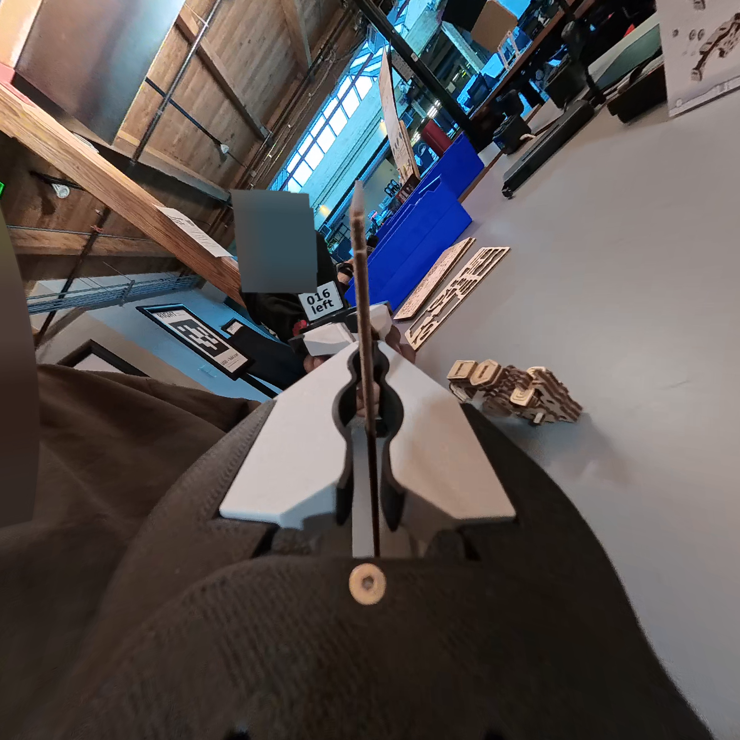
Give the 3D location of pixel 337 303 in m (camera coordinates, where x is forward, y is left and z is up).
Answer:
(0.321, 0.034, 0.068)

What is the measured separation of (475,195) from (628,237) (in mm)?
605

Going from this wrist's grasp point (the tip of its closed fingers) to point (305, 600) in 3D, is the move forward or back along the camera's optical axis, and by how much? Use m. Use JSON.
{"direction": "back", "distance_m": 0.105}

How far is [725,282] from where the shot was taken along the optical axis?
143mm

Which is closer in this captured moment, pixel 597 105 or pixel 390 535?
pixel 390 535

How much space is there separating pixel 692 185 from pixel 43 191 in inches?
174.22

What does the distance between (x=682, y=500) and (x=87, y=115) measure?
2.977 meters

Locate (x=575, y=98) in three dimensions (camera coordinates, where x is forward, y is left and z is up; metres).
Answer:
(0.553, -0.366, 0.483)

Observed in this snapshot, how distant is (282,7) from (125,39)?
346.5 centimetres

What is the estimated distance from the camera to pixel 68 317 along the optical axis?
3627mm

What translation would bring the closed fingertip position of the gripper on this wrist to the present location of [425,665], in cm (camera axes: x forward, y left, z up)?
(-11.1, -0.7, -5.4)

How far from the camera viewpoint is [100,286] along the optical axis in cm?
394.6

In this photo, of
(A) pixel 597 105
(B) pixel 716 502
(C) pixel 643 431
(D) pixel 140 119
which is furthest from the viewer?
(D) pixel 140 119

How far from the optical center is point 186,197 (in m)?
4.606

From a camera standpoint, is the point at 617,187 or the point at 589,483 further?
the point at 617,187

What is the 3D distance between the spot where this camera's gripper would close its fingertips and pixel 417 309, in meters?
0.360

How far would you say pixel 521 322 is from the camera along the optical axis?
0.257 m

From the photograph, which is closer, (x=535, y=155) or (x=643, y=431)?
(x=643, y=431)

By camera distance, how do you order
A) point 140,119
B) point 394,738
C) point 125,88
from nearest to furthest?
point 394,738 → point 125,88 → point 140,119

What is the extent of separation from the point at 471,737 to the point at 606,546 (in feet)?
0.378

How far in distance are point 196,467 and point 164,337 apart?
499.4 cm

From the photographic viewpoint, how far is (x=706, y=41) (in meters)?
0.223

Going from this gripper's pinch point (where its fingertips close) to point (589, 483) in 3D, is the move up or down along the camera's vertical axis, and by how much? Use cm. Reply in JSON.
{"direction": "down", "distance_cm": 6.4}

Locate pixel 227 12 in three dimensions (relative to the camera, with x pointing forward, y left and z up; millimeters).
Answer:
(3261, 1492, 3754)

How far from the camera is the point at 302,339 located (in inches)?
8.99

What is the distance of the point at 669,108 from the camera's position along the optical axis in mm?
261

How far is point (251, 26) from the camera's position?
366.1cm
